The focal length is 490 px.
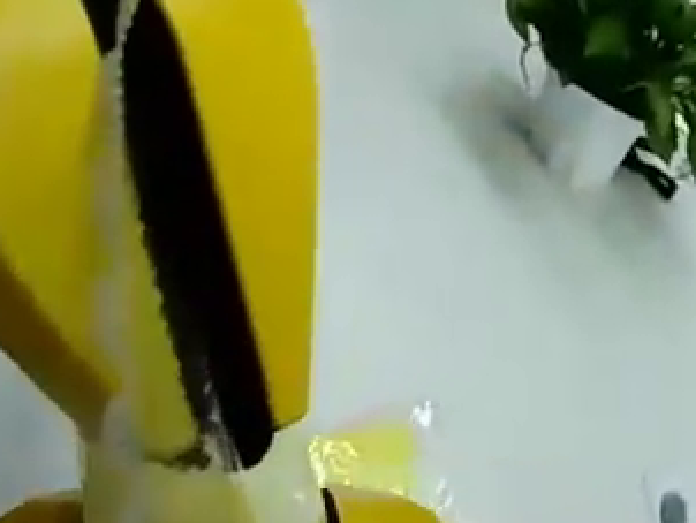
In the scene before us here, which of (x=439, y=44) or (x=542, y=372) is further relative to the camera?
(x=439, y=44)

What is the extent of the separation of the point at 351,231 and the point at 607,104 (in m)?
0.353

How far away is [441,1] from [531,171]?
76.5cm

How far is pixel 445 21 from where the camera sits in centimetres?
99.8

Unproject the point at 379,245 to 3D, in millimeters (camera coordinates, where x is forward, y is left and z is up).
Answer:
(454, -29, 15)

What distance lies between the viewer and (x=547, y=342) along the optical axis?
41.5 centimetres

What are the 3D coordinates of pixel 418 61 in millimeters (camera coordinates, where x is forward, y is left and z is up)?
(787, -136, 339)

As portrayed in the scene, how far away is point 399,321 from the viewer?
15.66 inches

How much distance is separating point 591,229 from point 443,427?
352 millimetres

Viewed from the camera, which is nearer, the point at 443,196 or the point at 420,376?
the point at 420,376

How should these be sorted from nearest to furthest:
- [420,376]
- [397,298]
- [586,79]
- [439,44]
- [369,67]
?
[420,376] < [397,298] < [586,79] < [369,67] < [439,44]

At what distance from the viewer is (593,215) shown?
572 mm

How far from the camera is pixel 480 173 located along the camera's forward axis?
1.876 ft

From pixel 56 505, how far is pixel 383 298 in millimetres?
346

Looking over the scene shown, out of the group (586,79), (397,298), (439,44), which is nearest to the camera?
(397,298)

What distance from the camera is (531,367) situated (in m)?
0.393

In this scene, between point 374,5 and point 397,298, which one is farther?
point 374,5

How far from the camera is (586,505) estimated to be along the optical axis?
1.032 feet

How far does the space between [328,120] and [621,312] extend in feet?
1.338

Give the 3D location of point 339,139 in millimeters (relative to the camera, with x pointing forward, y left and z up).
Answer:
(565, 6, 143)

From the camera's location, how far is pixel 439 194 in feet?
1.725

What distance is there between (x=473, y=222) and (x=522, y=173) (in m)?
0.148

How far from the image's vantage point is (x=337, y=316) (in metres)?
0.388
